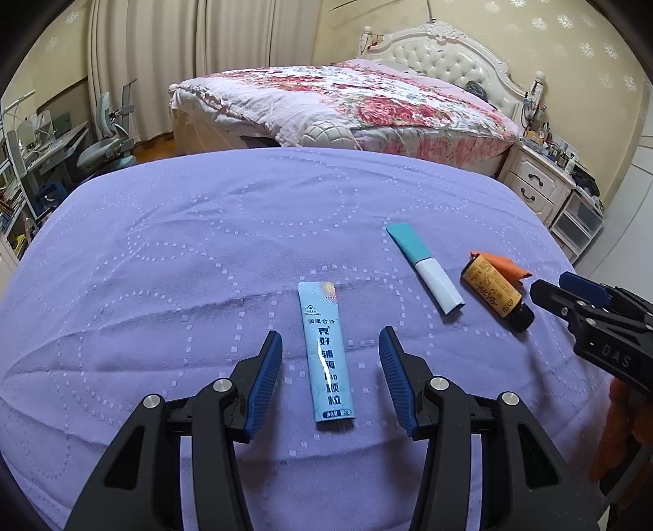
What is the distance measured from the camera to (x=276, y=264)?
0.556 ft

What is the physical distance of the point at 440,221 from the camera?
0.23 meters

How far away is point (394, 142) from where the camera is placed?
1.675ft

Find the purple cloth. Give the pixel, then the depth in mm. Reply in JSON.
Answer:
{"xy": [163, 253], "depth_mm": 165}

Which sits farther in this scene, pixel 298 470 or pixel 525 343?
pixel 525 343

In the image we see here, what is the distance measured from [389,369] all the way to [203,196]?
0.730 feet

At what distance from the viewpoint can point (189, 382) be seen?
0.11 meters

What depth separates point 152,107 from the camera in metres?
1.51

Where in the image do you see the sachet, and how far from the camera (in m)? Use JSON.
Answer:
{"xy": [329, 355], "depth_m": 0.123}

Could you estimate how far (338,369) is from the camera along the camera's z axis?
11.9cm

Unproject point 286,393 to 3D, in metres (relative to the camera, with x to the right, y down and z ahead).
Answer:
(-0.022, 0.060, 0.116)

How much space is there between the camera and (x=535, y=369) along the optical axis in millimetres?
130

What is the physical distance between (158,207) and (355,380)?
0.775ft

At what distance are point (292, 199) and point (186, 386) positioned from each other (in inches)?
6.95

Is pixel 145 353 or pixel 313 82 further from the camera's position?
pixel 313 82

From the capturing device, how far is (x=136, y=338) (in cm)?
11.9

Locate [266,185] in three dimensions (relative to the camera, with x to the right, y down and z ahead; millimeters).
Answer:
(-63, -89, 233)

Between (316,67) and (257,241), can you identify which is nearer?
(257,241)

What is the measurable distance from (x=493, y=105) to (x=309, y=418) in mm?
2256
